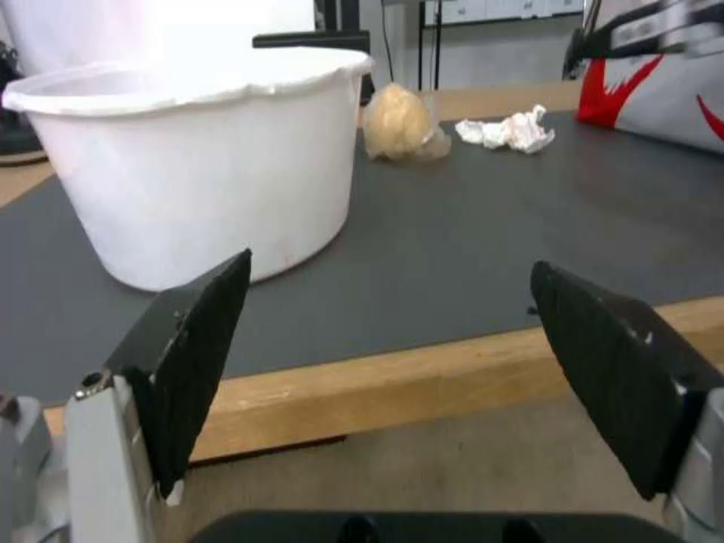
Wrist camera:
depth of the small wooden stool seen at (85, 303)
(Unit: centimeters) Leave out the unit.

No small wooden stool visible

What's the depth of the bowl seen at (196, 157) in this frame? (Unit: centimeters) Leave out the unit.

18.0

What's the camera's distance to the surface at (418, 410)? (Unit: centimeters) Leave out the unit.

18.3

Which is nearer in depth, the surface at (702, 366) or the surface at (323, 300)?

surface at (702, 366)

